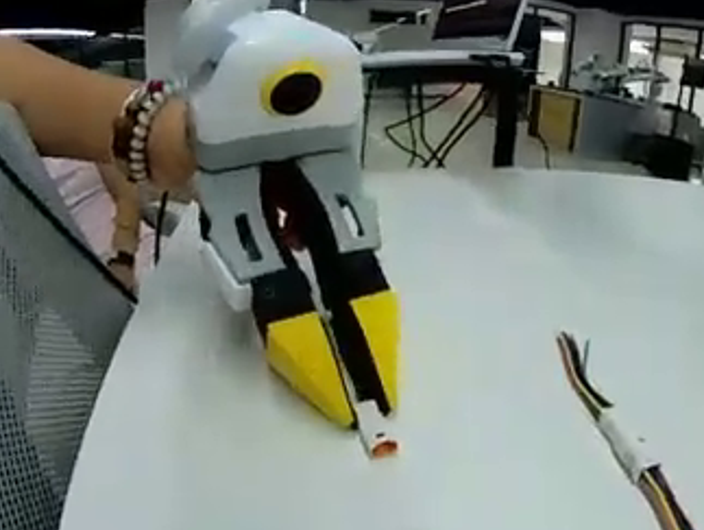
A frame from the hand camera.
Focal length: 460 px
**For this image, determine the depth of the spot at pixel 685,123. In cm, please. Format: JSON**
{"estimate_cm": 376.5}

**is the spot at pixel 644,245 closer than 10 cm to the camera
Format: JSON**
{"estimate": false}

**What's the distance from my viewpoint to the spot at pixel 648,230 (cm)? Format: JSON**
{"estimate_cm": 39.4}

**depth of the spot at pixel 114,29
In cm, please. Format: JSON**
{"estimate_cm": 483.3}

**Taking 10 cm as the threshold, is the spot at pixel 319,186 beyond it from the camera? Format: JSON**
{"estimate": true}

